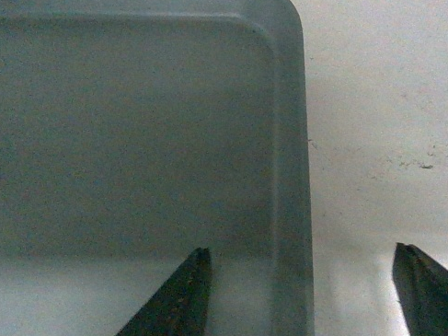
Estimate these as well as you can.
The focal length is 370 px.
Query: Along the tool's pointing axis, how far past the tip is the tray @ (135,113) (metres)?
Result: Roughly 0.050m.
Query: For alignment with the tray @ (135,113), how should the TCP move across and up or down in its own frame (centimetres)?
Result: Shift 5.7cm left and 2.3cm up.
